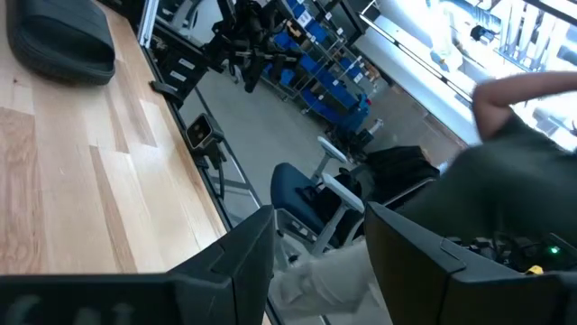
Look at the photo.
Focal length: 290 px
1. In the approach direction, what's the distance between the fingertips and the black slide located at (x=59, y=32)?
The black slide located at (x=59, y=32) is 25.4 centimeters ahead.
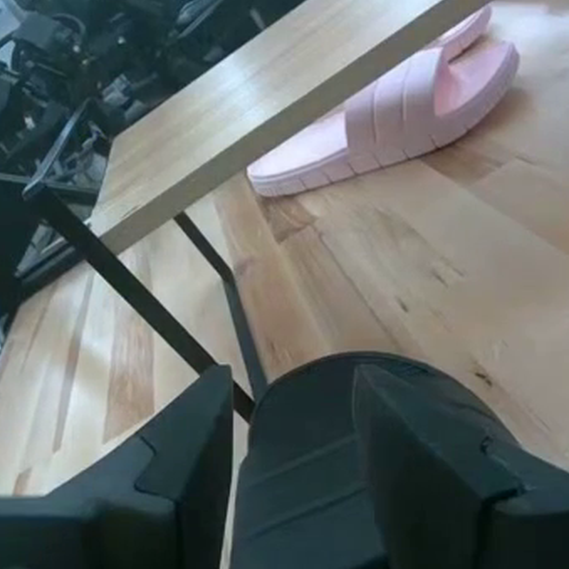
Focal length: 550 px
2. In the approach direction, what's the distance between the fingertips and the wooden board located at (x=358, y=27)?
The wooden board located at (x=358, y=27) is 17.6 centimeters ahead.
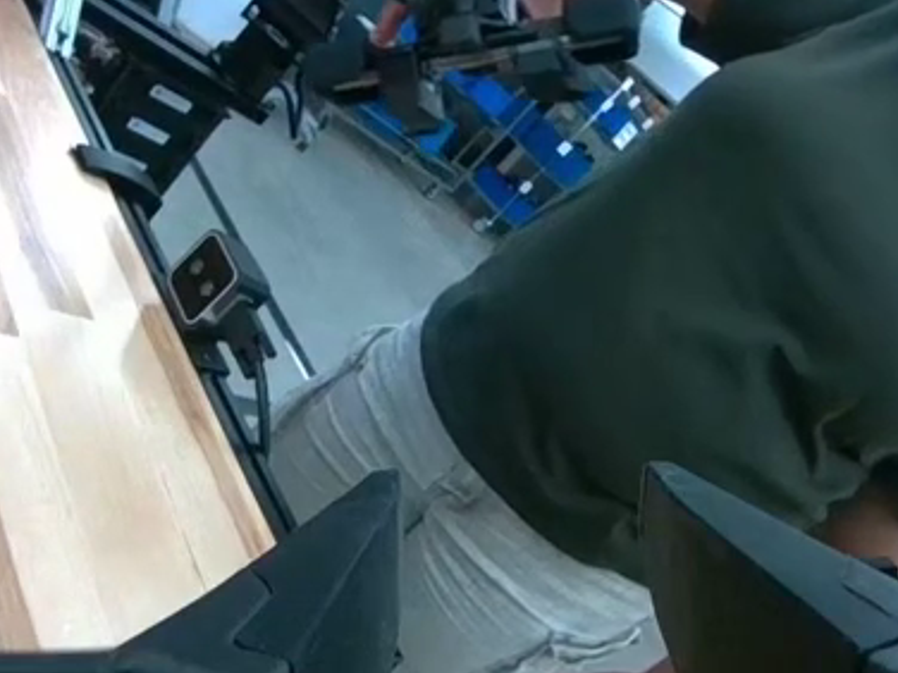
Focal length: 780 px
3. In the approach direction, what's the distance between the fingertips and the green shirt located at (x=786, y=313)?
The green shirt located at (x=786, y=313) is 35.9 centimeters ahead.
